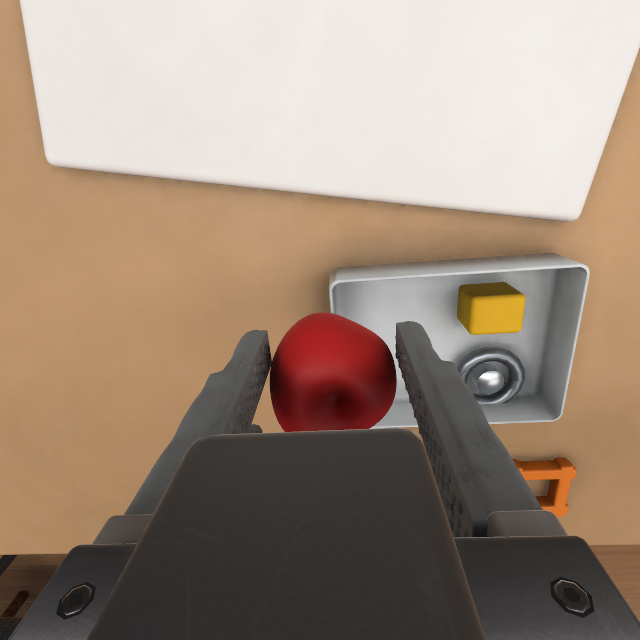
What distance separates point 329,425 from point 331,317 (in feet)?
0.14

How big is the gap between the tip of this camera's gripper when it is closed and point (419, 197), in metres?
0.21

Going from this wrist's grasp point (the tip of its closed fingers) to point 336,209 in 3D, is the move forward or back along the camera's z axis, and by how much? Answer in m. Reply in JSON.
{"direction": "forward", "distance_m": 0.182}

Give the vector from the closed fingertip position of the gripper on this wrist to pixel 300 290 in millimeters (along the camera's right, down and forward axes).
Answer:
(-25, -40, 213)

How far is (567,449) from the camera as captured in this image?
0.44 meters

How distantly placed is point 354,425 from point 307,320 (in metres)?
0.05

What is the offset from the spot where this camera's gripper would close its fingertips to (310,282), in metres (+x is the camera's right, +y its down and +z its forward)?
(-0.015, -0.048, 0.210)

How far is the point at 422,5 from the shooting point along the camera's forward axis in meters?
0.28

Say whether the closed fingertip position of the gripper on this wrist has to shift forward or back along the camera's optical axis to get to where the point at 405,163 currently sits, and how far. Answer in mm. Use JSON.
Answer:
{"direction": "forward", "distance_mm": 149}

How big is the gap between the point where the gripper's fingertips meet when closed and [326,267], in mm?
213

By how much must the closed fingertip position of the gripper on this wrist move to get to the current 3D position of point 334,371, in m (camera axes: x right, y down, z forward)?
(0.000, 0.009, -0.030)

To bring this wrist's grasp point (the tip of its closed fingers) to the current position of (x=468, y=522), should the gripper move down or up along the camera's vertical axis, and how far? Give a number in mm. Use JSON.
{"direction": "down", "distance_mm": 30}

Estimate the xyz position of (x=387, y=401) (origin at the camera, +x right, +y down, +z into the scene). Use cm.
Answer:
(2.6, 3.2, 14.6)

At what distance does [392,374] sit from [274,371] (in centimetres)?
4.7

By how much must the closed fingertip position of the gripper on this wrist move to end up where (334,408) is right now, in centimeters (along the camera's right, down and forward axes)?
(0.0, 2.5, -1.8)

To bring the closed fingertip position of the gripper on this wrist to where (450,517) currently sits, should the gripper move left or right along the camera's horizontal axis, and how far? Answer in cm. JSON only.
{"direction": "right", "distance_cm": 2.5}

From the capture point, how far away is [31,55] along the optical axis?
0.30m

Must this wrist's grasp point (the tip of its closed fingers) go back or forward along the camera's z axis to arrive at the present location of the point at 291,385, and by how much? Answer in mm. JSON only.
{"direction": "back", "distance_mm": 29}

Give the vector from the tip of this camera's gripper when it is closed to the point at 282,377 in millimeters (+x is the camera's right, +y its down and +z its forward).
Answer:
(-20, 12, -26)

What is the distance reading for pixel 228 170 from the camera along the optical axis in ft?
1.07
